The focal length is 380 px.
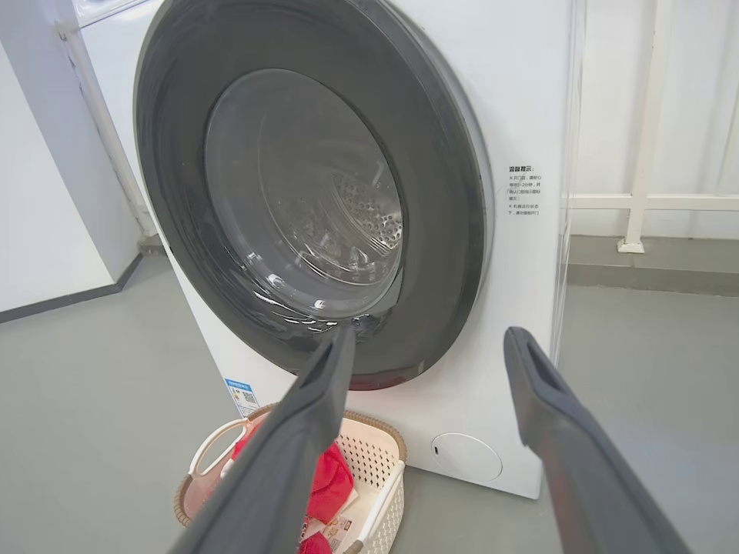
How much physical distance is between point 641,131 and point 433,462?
0.863 metres

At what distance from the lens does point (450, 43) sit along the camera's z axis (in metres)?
0.289

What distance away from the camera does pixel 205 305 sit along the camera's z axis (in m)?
0.624

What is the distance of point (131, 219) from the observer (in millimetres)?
1738

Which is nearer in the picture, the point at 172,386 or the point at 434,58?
the point at 434,58

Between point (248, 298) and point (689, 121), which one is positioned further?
point (689, 121)

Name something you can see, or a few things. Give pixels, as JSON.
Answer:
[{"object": "white wall", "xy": [2, 191]}]

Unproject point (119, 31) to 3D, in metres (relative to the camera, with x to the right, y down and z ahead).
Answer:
(-0.295, -0.290, 0.452)

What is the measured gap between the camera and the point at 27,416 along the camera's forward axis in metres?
0.905

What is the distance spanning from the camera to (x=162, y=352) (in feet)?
3.503

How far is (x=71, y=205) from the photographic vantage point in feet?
4.363

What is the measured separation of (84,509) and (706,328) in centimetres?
125.8

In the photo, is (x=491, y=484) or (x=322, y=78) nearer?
(x=322, y=78)

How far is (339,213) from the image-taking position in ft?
1.500

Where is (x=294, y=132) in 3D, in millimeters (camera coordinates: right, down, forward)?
(-83, -161, 424)

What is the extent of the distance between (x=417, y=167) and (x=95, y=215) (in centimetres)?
155.9

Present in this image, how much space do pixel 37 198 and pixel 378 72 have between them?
4.935 ft

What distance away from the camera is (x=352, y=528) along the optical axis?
51.7 centimetres
